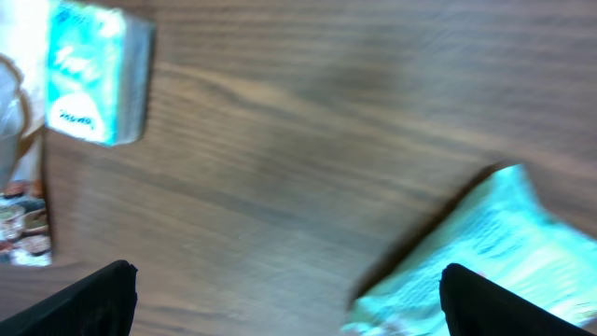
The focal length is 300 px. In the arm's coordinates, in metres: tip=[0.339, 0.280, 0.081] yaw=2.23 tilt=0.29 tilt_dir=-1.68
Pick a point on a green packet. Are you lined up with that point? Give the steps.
Green packet: at (500, 236)
Where the gripper would land: (327, 193)
Error right in the picture ≈ 0.085 m
Error up in the picture ≈ -0.009 m
Picture right, in the arm's axes = (cos(yaw), sin(yaw)) = (cos(2.23), sin(2.23)) = (-0.612, 0.790)
Picture up, in the arm's axes = (-sin(yaw), cos(yaw)) = (-0.790, -0.612)
Move = error right × picture right + error up × picture up = 0.085 × (-0.612, 0.790) + (-0.009) × (-0.790, -0.612) = (-0.045, 0.073) m
Target = tip + move = (0.339, 0.280) + (-0.045, 0.073) = (0.294, 0.353) m
Distance to move = √((-0.045)² + 0.073²) = 0.086 m
Lined up (within 0.02 m)? 0.086 ≥ 0.02, so no
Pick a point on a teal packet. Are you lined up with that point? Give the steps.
Teal packet: at (100, 38)
Where the gripper would land: (327, 193)
Error right in the picture ≈ -0.123 m
Error up in the picture ≈ 0.085 m
Picture right, in the arm's axes = (cos(yaw), sin(yaw)) = (cos(2.23), sin(2.23)) = (-0.612, 0.790)
Picture up, in the arm's axes = (-sin(yaw), cos(yaw)) = (-0.790, -0.612)
Move = error right × picture right + error up × picture up = -0.123 × (-0.612, 0.790) + 0.085 × (-0.790, -0.612) = (0.008, -0.149) m
Target = tip + move = (0.339, 0.280) + (0.008, -0.149) = (0.347, 0.131) m
Distance to move = √(0.008² + (-0.149)²) = 0.149 m
Lined up (within 0.02 m)? 0.149 ≥ 0.02, so no
